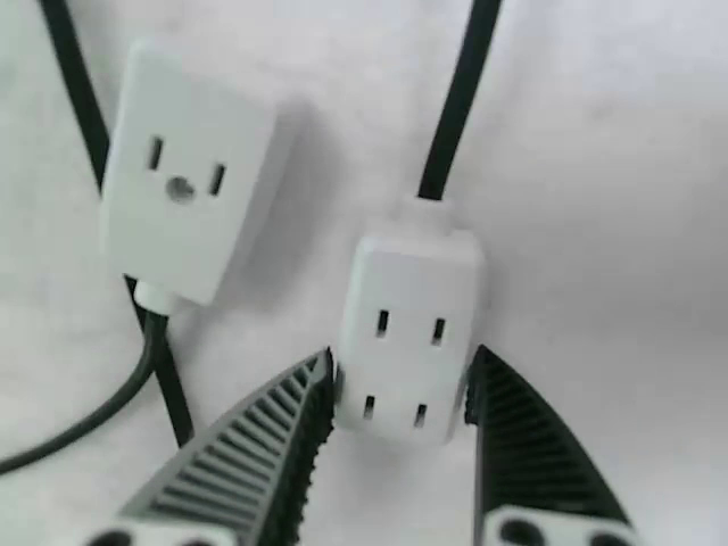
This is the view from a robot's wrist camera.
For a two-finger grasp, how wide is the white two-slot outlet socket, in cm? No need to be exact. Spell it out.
Three centimetres.
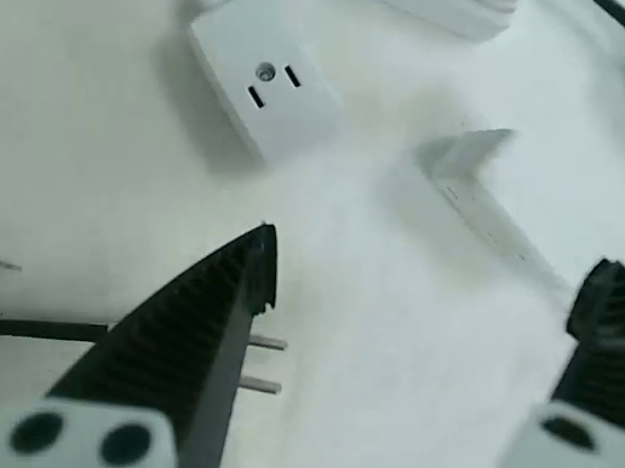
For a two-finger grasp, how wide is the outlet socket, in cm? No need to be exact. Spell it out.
Three centimetres.
